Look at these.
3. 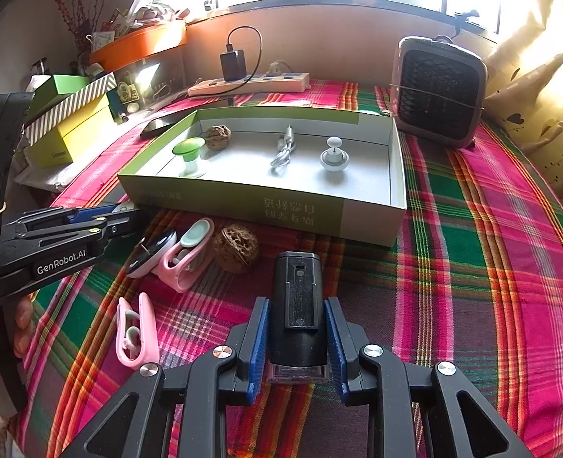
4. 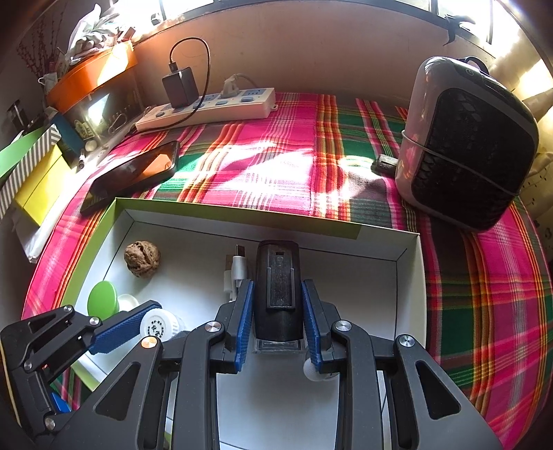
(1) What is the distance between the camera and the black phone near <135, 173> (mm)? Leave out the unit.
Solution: 215
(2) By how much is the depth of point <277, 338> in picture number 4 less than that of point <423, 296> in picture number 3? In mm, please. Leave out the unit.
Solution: 30
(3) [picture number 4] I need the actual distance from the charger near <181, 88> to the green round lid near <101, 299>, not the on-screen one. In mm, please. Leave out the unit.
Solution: 316
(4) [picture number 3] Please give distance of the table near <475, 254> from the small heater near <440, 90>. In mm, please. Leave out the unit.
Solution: 190
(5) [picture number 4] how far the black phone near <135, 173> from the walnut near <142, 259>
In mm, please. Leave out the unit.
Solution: 149
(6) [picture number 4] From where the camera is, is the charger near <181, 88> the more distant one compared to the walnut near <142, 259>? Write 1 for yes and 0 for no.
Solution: 1
